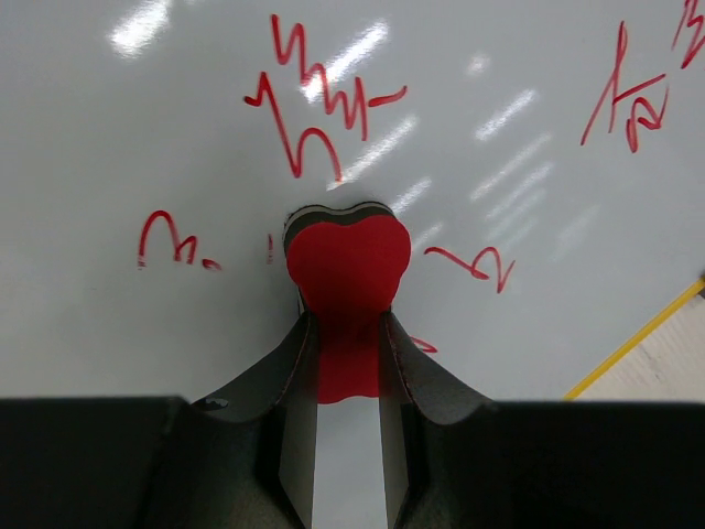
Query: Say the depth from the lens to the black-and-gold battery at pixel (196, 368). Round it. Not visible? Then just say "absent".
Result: absent
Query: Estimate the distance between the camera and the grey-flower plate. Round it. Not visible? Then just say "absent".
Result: absent
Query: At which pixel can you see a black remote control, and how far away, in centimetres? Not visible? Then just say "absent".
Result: absent
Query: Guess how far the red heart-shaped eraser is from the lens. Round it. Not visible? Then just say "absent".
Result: approx. 13 centimeters
